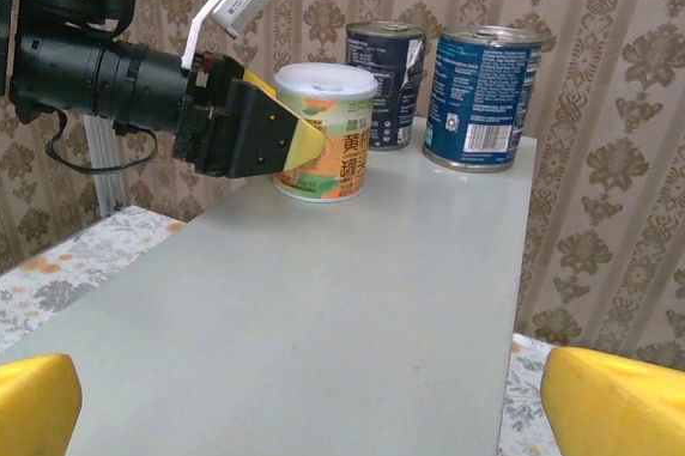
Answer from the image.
What is the length of the can located at <486, 65> at its widest or tallest, whichever is longer? I need it in inches. Reply in plain English. It measures roughly 5.0 inches.
Would you mind estimating how wide the can located at <486, 65> is? I need it in inches. Reply in plain English. About 3.1 inches.
Tell me the distance between the camera and the can located at <486, 65>. I need it in inches. Reply in plain English. The camera is 14.4 inches from the can located at <486, 65>.
